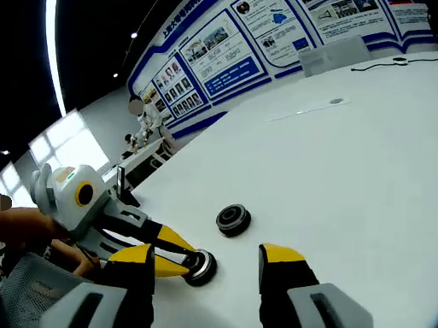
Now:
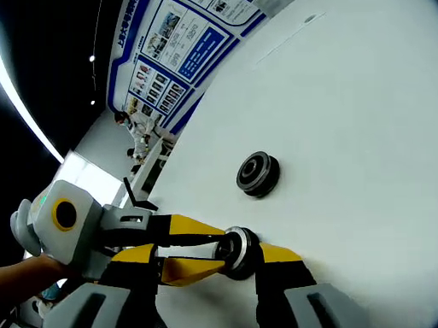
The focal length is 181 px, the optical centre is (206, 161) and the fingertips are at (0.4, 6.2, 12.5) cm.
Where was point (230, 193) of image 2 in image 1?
[208, 224]
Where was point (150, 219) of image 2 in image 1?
[145, 222]
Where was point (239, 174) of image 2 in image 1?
[220, 215]
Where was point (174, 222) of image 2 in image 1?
[163, 231]
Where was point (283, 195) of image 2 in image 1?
[246, 241]
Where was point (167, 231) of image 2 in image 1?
[156, 235]
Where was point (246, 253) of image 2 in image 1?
[205, 270]
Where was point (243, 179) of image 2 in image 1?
[222, 220]
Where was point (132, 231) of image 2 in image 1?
[128, 224]
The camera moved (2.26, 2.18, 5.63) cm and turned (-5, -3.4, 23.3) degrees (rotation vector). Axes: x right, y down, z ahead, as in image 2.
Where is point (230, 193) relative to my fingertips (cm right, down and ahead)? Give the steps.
Same point in image 1: (208, 224)
Lens distortion: small
Without the rotation = (208, 224) rotated by (5, 3.4, -23.3) degrees = (239, 200)
Parallax in x = 239 − 230 = 9 px, too small to triangulate
Estimated depth ≈ 21.0 cm
Right of the camera = (x − centre x) × depth / focal length = (230 − 206) × 21.0 / 181 = 2.8 cm
Down from the camera = (y − centre y) × depth / focal length = (193 − 161) × 21.0 / 181 = 3.7 cm
From the fingertips = (right, down, depth) − fingertips = (2.8, 3.7, 21.0) − (0.4, 6.2, 12.5) = (2.4, -2.5, 8.5) cm
Would closing now pinch that exact spot? no
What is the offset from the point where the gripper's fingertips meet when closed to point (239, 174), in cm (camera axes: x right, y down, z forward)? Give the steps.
Same point in image 1: (220, 215)
Lens distortion: too large to triangulate
Estimated depth ≈ 18.0 cm
Right of the camera = (x − centre x) × depth / focal length = (239 − 206) × 18.0 / 181 = 3.3 cm
Down from the camera = (y − centre y) × depth / focal length = (174 − 161) × 18.0 / 181 = 1.3 cm
From the fingertips = (right, down, depth) − fingertips = (3.3, 1.3, 18.0) − (0.4, 6.2, 12.5) = (2.9, -4.9, 5.5) cm
Would closing now pinch that exact spot? no
